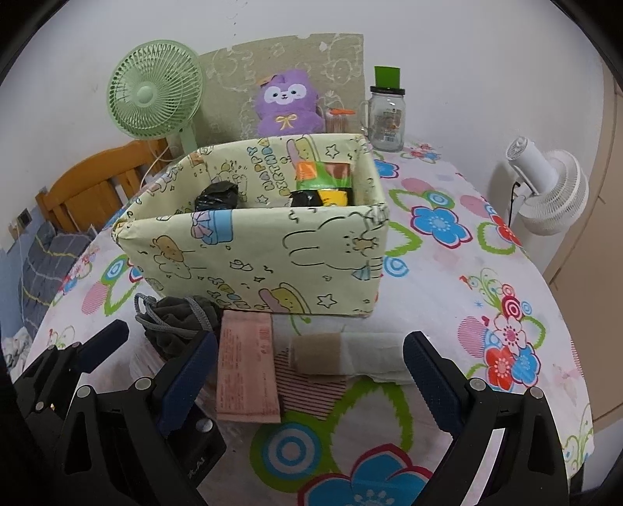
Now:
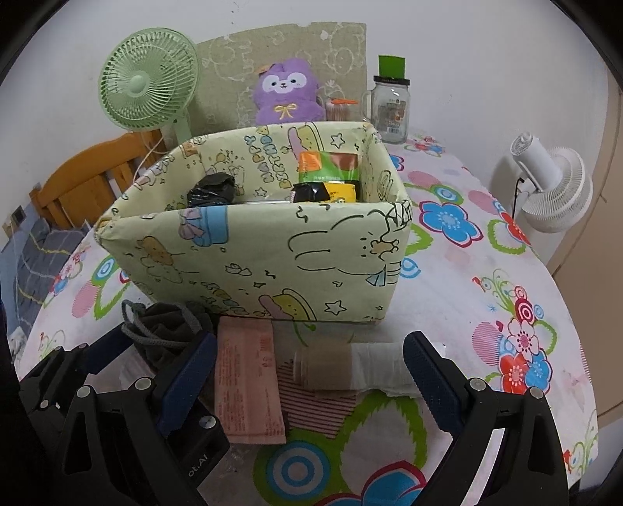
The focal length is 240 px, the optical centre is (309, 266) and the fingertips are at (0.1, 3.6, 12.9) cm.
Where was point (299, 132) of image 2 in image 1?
[296, 144]
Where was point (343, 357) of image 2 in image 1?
[333, 346]
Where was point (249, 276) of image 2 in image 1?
[250, 271]
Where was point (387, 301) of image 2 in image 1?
[373, 295]
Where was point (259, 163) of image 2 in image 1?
[260, 172]
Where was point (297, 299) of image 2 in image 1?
[292, 292]
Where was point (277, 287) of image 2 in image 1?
[275, 281]
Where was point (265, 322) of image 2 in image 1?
[264, 315]
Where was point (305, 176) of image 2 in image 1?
[302, 184]
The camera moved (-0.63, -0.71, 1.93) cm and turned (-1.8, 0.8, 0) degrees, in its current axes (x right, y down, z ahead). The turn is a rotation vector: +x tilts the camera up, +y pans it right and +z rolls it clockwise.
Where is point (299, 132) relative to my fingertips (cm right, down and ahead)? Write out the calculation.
Match in image 1: (296, 144)
Lens distortion: too large to triangulate
Estimated depth ≈ 20.2 cm
Right of the camera ≈ -1.0 cm
Down from the camera ≈ -12.7 cm
Offset = (right, down, depth) - fingertips = (-1.0, -12.7, 20.2) - (0.1, 3.6, 12.9) = (-1.1, -16.3, 7.3) cm
Would the fingertips close on that exact spot? no
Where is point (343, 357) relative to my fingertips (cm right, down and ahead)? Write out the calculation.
Match in image 1: (333, 346)
Lens distortion: too large to triangulate
Estimated depth ≈ 13.2 cm
Right of the camera ≈ 2.0 cm
Down from the camera ≈ 5.3 cm
Offset = (right, down, depth) - fingertips = (2.0, 5.3, 13.2) - (0.1, 3.6, 12.9) = (1.9, 1.7, 0.3) cm
Would the fingertips close on that exact spot? maybe
